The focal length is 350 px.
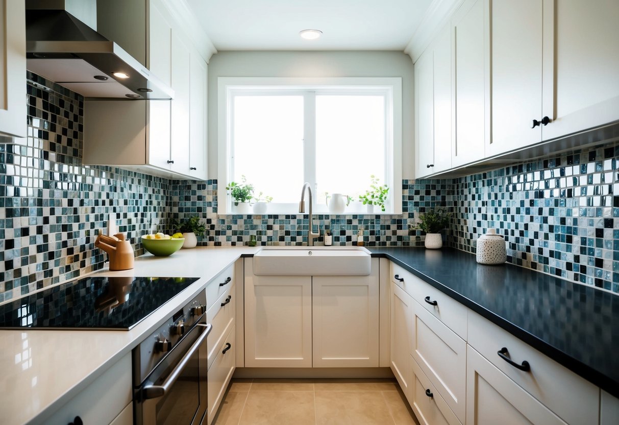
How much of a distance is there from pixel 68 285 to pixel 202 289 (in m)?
0.57

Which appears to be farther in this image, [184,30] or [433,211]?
[433,211]

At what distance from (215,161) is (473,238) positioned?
2081 mm

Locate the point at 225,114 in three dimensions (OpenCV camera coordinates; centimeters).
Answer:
(-70, -82, 291)

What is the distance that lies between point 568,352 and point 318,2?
220 cm

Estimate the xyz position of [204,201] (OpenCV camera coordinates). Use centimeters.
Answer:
(-87, -9, 292)

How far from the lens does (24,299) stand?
132 centimetres

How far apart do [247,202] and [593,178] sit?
224cm

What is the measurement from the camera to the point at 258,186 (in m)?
3.03

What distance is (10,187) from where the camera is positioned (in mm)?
1310

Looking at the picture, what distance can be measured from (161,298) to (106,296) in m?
0.22

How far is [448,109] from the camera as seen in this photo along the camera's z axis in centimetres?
214

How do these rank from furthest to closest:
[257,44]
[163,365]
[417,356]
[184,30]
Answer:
[257,44] > [184,30] > [417,356] > [163,365]

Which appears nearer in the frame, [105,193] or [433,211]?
[105,193]

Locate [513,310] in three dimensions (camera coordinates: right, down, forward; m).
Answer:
(0.64, 0.31, 1.09)

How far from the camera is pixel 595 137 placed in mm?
1189

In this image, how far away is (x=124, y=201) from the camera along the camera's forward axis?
2.17 metres

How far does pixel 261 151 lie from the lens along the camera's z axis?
10.0 ft

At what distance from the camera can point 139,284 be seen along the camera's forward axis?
1510mm

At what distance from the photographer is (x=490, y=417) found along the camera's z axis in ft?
3.74

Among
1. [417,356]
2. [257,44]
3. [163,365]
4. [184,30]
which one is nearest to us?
[163,365]

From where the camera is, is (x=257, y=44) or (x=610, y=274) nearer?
(x=610, y=274)

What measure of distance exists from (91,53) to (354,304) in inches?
77.9
